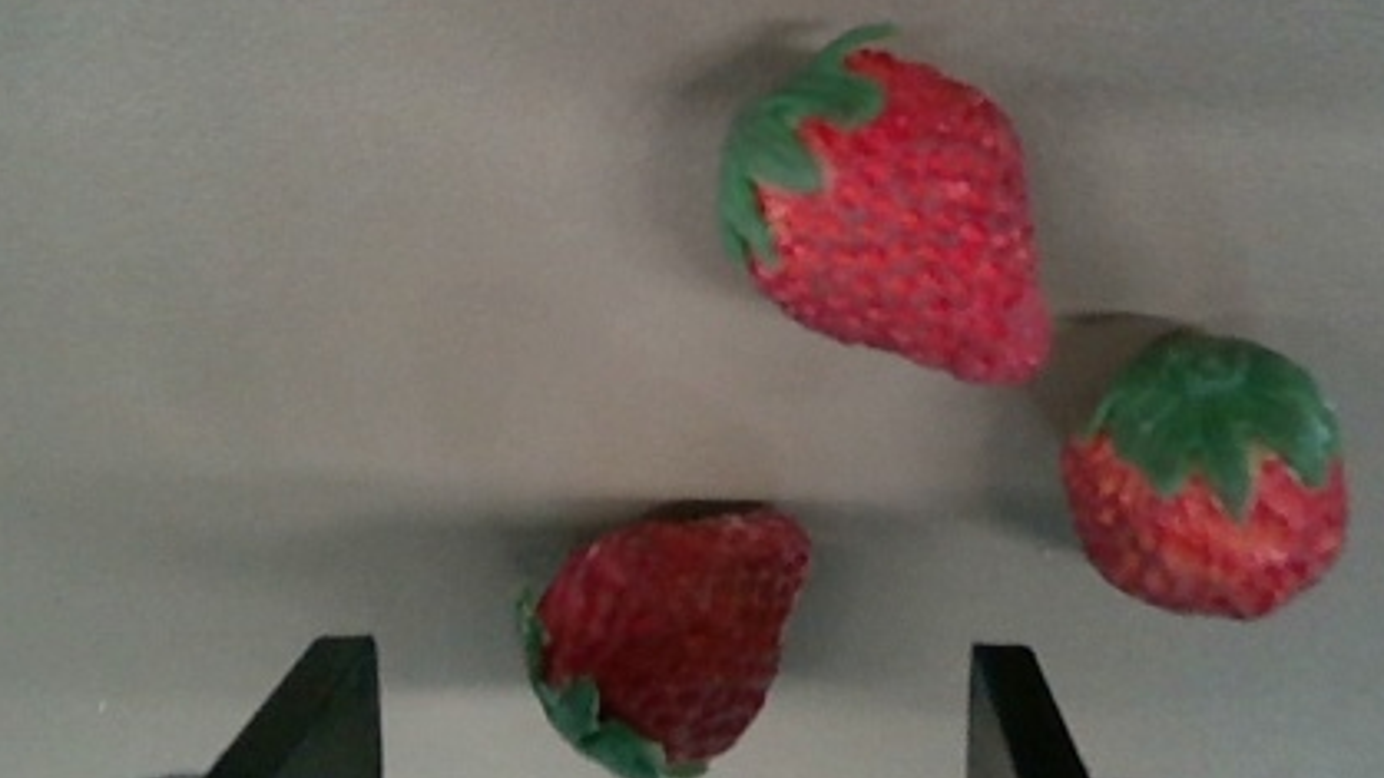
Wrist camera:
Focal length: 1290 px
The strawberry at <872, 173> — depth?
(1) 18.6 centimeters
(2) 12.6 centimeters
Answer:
2
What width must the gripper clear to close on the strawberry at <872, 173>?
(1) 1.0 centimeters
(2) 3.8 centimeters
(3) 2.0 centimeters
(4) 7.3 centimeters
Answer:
2
